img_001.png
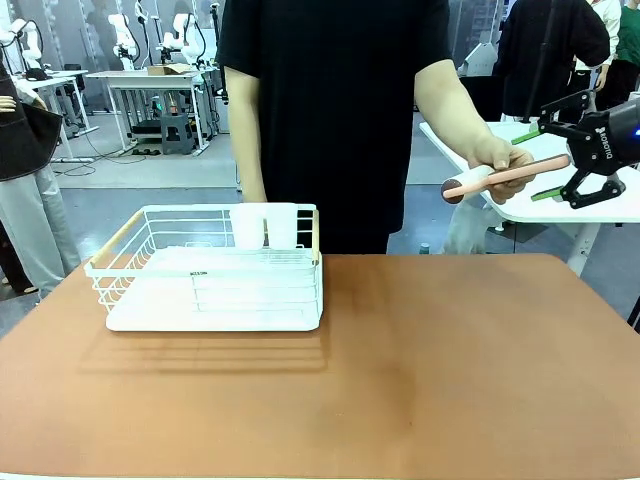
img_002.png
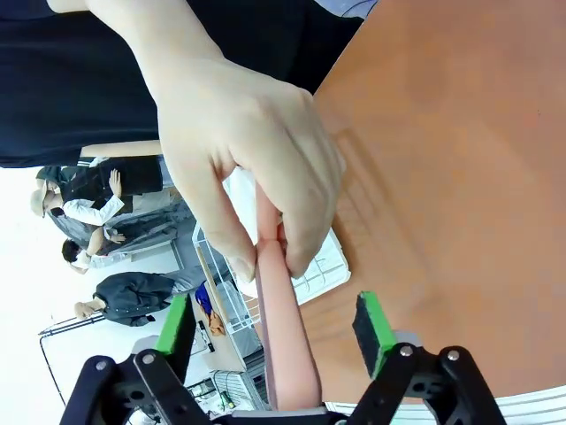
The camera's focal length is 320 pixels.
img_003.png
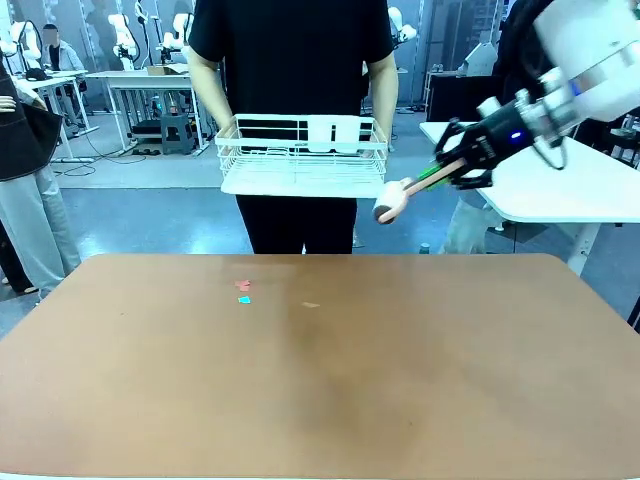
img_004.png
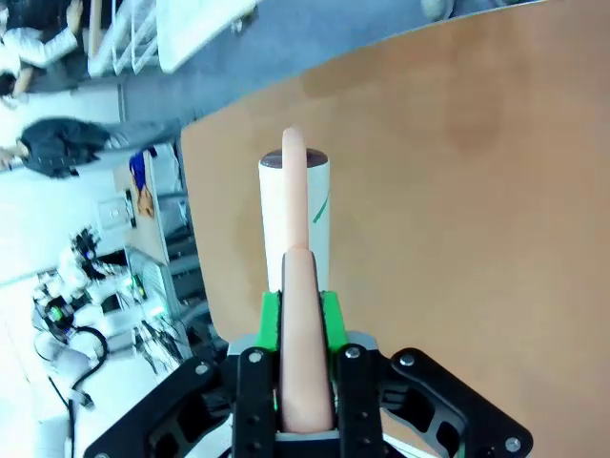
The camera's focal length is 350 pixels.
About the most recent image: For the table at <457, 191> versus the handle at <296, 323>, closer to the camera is the handle.
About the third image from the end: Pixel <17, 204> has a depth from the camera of 3500 mm.
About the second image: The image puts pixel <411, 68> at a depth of 384 mm.
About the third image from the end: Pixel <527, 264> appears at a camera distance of 307 mm.
